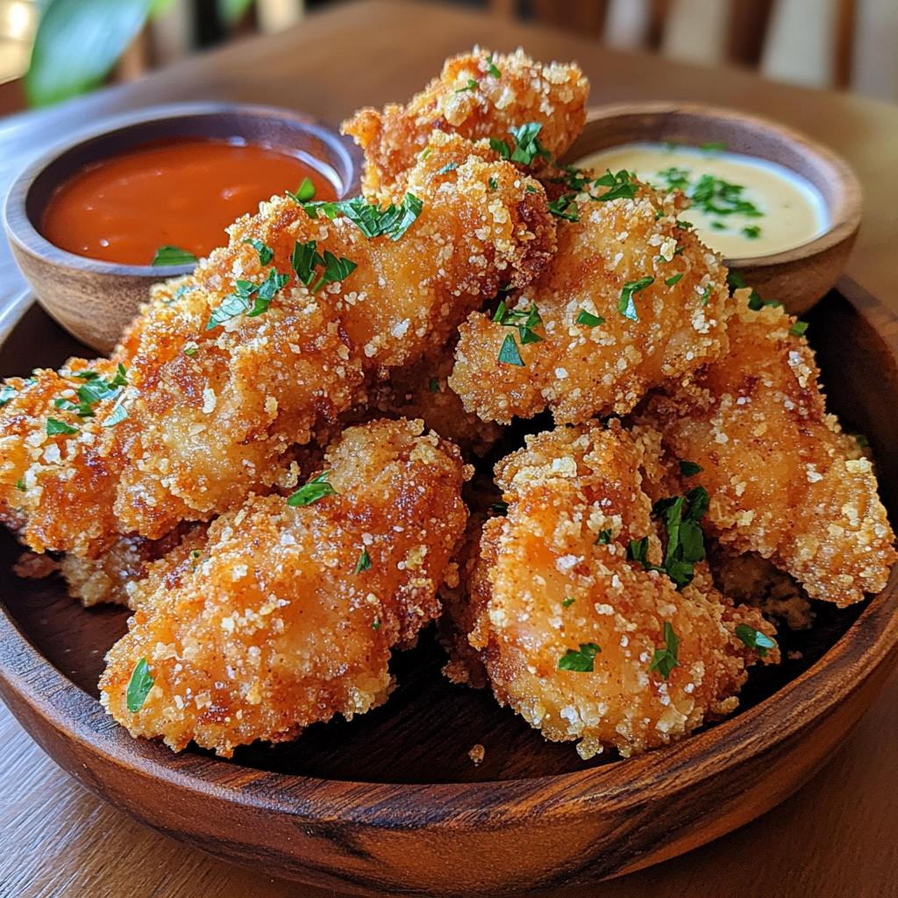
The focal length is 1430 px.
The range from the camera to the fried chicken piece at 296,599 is 29 centimeters.
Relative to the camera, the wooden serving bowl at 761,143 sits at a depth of 44 centimeters.
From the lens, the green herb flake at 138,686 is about 28 centimeters away.
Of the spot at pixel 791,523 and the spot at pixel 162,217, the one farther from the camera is the spot at pixel 162,217.
